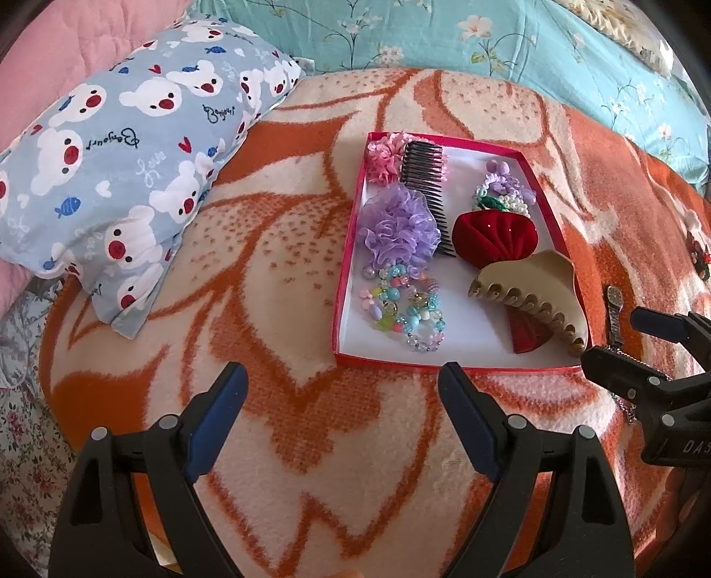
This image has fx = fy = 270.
<question>In the robot's view, is the purple scrunchie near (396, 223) narrower than 100mm? (yes/no)</question>
<answer>Yes.</answer>
<question>So if the purple scrunchie near (396, 223) were to go to where the red-rimmed box near (477, 336) is, what's that move in the camera's left/right, up/down and forward/back? (Unit: mm) Use signs: + is left and down and forward.</question>
<answer>(-63, 90, -20)</answer>
